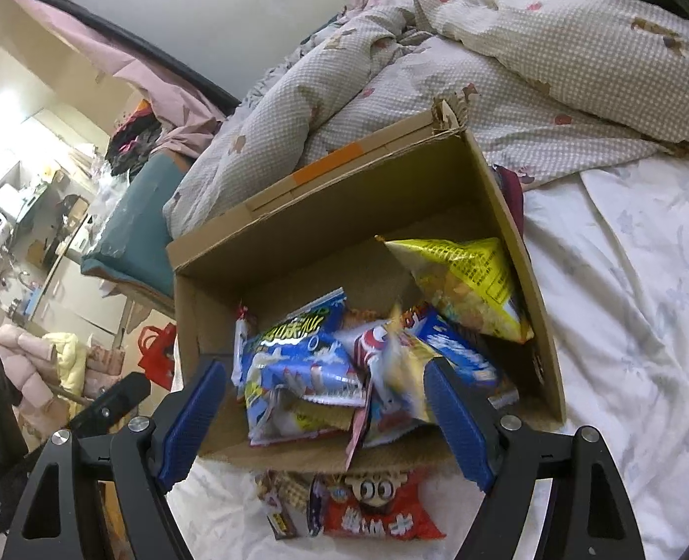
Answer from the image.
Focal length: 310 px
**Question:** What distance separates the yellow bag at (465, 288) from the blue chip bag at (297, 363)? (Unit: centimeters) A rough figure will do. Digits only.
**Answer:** 12

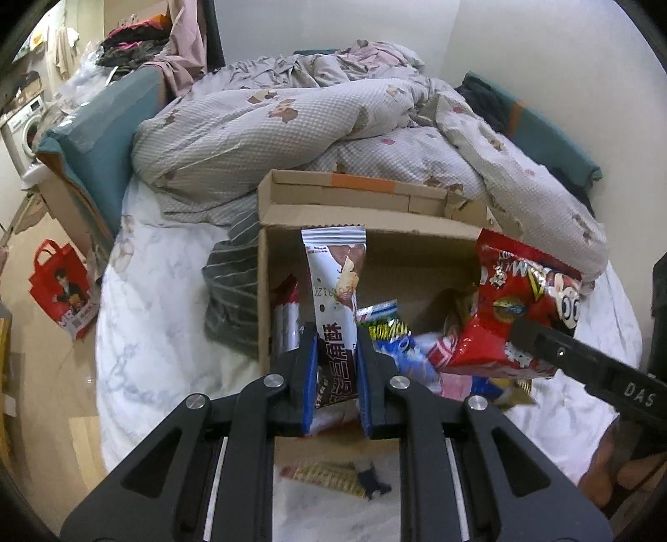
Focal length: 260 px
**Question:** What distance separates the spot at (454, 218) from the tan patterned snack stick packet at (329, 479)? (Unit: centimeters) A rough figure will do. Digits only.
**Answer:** 40

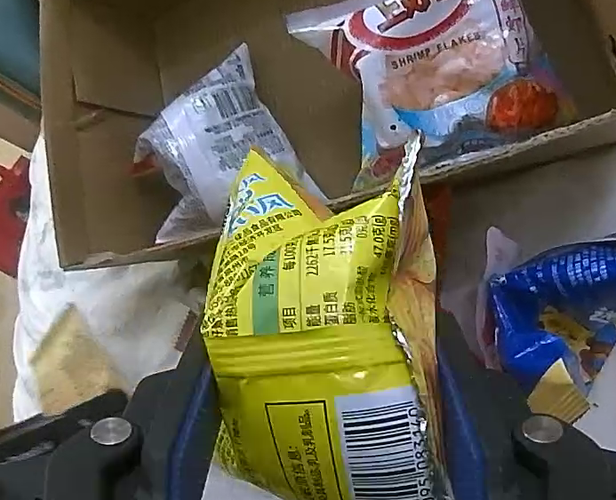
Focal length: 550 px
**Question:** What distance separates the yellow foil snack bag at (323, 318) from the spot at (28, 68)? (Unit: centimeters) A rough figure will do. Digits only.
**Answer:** 67

